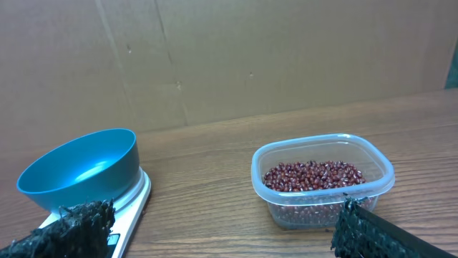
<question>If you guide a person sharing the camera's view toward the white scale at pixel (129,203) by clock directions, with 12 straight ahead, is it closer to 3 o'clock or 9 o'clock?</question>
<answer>9 o'clock</answer>
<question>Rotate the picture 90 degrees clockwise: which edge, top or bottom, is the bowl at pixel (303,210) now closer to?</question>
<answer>bottom</answer>
